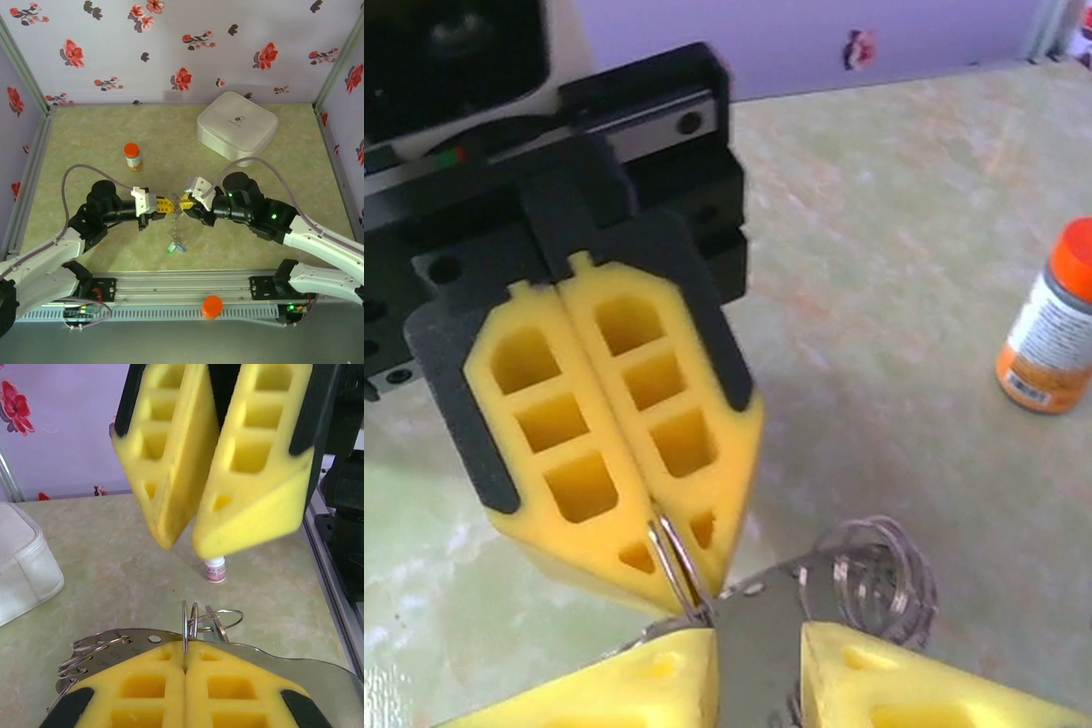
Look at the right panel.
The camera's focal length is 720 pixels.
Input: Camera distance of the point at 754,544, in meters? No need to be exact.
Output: 0.36m.
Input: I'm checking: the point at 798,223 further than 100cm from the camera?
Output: No.
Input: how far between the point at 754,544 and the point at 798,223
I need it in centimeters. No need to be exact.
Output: 26cm.
